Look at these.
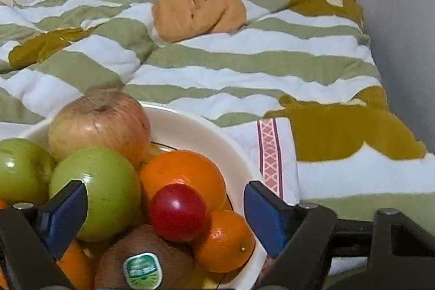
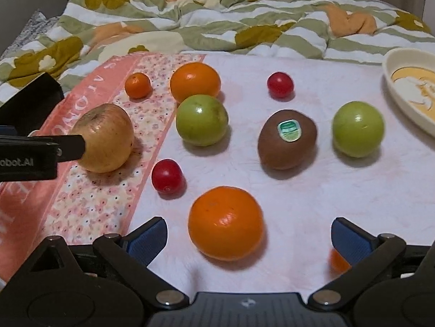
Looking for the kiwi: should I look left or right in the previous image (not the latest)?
left
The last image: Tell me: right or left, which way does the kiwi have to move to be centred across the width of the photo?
left
